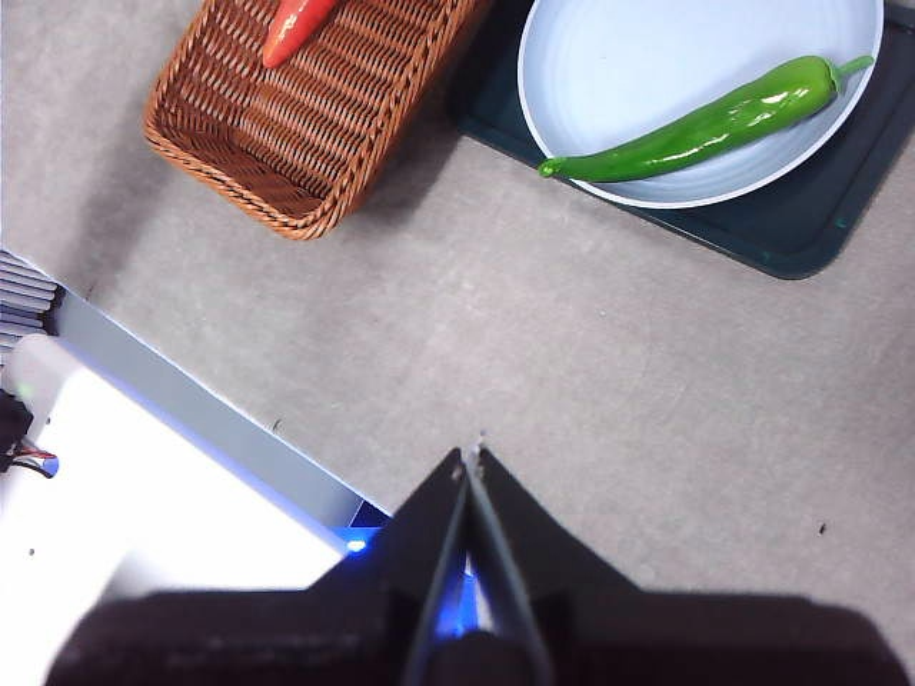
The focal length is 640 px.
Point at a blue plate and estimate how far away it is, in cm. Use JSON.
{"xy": [615, 59], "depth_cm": 41.0}
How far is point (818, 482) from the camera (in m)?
0.341
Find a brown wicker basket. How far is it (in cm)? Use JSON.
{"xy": [316, 129], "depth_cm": 47.2}
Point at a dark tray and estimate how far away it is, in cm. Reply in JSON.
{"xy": [801, 215], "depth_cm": 36.1}
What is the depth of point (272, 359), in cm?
46.8
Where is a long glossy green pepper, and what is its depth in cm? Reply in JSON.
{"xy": [701, 129], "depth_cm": 36.3}
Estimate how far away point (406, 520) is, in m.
0.096
